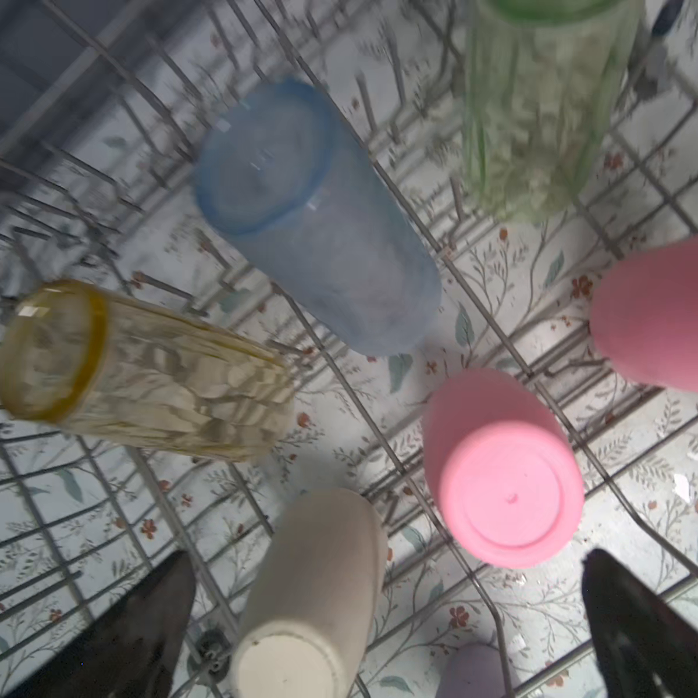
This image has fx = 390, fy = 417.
[request] Report fingertip-to-beige cup at (319, 583) range.
[reply] around 11.4 centimeters
